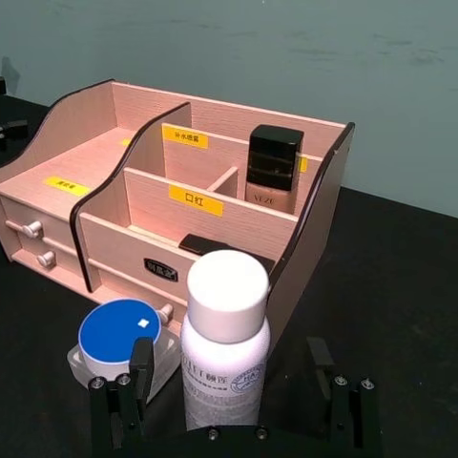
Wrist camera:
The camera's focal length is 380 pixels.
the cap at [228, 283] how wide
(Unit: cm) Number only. 3.1
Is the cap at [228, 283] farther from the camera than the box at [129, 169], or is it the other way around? box
